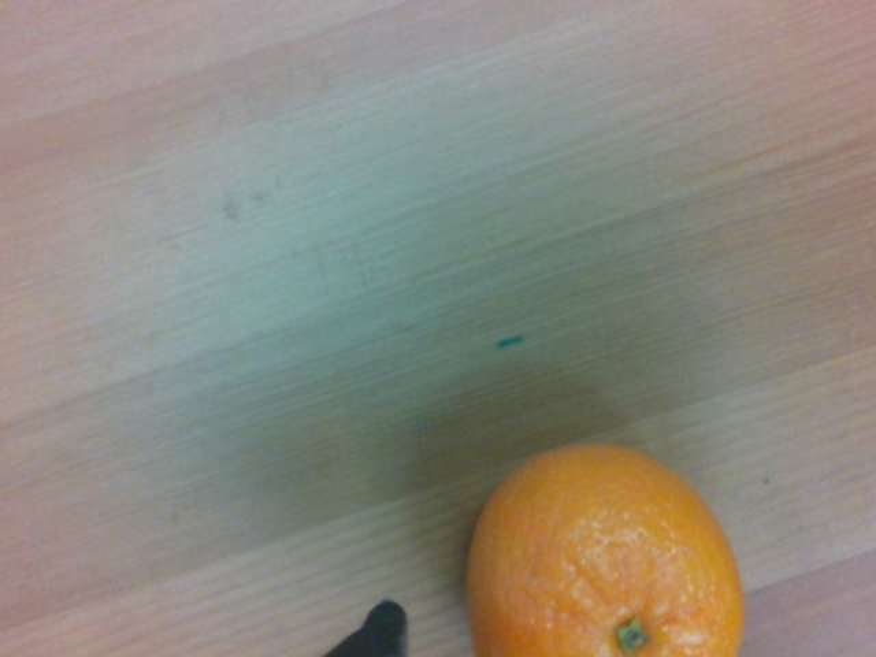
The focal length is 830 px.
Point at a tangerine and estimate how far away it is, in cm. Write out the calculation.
Position in the image: (600, 557)
Opposite edges: (470, 550), (731, 550)
Apparent size = 731 − 470 = 261 px
Physical size ≈ 4.5 cm
Depth = focal length × physical size ÷ apparent size = 830 × 4.5 ÷ 261 = 14.3 cm
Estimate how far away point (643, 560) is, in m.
0.134
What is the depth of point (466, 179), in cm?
17.3
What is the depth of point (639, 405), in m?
0.175
